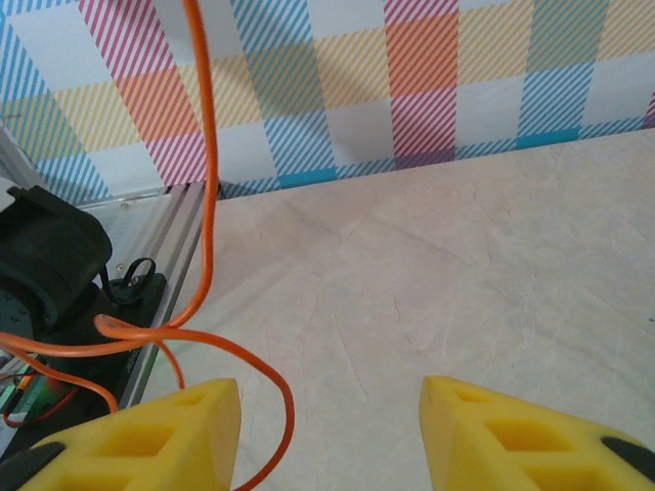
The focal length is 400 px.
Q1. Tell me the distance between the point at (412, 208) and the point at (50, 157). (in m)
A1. 0.513 m.

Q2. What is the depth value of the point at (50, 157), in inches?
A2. 22.5 in.

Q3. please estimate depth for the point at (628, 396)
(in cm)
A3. 25.0 cm.

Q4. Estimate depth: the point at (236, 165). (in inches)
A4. 23.0 in.

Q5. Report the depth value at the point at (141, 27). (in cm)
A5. 47.0 cm.

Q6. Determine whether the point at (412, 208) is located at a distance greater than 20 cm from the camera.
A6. Yes.

